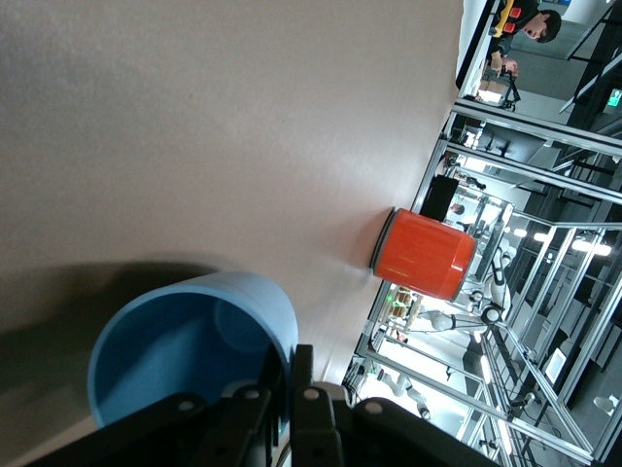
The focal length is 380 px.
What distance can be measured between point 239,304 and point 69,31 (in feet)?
0.322

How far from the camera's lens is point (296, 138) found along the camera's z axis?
10.32 inches

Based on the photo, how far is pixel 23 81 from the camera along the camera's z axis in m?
0.097

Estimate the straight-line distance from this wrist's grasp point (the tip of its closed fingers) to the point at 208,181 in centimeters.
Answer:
10.2

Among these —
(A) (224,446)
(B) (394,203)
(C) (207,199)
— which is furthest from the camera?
(B) (394,203)

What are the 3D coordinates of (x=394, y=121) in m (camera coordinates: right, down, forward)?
(0.117, -0.170, 0.548)

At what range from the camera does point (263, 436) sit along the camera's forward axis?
112mm

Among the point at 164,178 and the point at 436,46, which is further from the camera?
the point at 436,46

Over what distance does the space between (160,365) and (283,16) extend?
0.612 feet

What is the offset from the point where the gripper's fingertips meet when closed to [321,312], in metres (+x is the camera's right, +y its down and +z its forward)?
(0.021, 0.050, 0.399)

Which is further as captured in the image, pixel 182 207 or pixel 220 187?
pixel 220 187

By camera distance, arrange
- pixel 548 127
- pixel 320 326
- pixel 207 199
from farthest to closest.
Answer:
pixel 548 127 → pixel 320 326 → pixel 207 199

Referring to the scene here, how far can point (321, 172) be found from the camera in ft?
1.101

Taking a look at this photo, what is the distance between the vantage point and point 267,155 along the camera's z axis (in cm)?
23.3

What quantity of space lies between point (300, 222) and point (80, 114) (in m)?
0.229

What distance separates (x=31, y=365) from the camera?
0.130 metres

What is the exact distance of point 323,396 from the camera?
0.392 ft

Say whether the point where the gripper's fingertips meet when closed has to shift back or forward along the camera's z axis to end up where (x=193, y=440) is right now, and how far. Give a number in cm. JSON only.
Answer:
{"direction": "back", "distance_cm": 5.6}

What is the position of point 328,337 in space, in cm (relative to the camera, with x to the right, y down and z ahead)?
(2.8, 18.9, 71.7)

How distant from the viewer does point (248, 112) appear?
19.6cm

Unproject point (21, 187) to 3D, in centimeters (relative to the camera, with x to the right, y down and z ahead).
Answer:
(-8.3, -1.4, 10.5)

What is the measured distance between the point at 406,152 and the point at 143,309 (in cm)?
70.7

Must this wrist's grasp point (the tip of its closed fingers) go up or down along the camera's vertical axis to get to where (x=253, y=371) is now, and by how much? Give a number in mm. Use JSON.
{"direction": "down", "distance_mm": 20}

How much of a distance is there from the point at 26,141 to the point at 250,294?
8.8 cm

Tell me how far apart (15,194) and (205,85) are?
3.33 inches

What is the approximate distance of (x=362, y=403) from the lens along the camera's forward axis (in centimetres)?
11.4

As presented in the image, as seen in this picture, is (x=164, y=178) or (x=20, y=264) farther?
(x=164, y=178)
